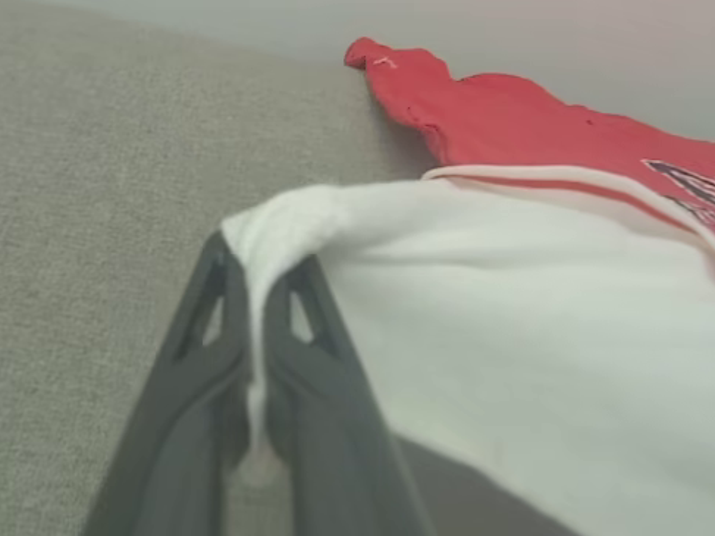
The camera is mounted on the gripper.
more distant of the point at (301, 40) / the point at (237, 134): the point at (301, 40)
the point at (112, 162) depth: 291mm
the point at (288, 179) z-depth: 309mm
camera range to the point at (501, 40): 557mm
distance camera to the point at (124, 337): 235mm
